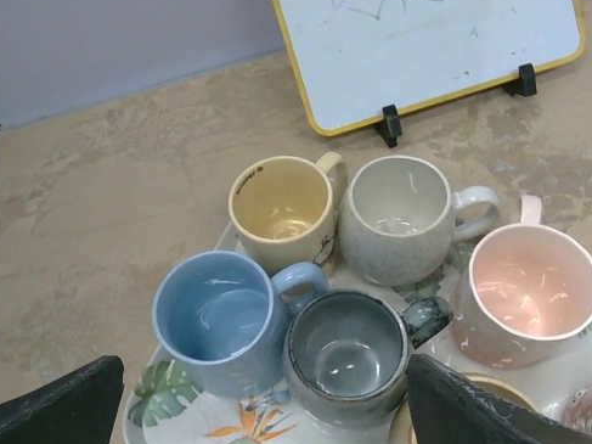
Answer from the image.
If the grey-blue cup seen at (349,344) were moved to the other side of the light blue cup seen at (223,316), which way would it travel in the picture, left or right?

Left.

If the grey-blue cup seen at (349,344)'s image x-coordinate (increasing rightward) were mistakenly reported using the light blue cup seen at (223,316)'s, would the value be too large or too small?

Too small.

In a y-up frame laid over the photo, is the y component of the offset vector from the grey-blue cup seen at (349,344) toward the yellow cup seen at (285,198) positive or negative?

Positive.

